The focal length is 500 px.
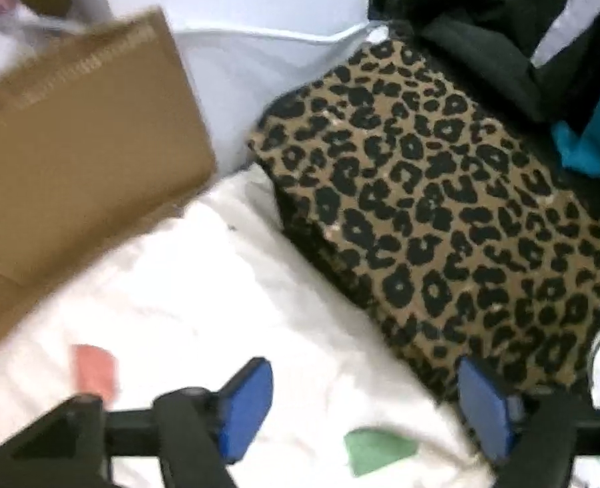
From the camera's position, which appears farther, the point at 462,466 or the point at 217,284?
the point at 217,284

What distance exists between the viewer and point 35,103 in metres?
0.304

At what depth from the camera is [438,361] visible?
319mm

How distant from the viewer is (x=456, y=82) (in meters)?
0.434

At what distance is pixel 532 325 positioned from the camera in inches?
12.56

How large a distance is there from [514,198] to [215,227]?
25.6 centimetres

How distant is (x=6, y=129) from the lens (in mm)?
309

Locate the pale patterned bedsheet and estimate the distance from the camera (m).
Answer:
(250,315), 0.400 m

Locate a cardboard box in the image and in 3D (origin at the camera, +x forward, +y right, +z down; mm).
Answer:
(10, 181), at (353, -239, -50)

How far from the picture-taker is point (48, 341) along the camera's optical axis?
40.6cm

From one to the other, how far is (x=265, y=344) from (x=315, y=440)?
0.086 metres

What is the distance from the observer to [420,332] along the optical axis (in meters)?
0.322

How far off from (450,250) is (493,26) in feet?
0.883

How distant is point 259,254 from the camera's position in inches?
16.58

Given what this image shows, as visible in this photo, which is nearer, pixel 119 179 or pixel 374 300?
pixel 374 300

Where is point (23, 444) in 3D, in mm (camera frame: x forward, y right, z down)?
(74, -51, 35)

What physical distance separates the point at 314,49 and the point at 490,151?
0.201 m

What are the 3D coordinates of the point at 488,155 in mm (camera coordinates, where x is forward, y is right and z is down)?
(367, 148, -71)

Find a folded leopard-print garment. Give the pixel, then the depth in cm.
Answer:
[437,208], 34.4 cm
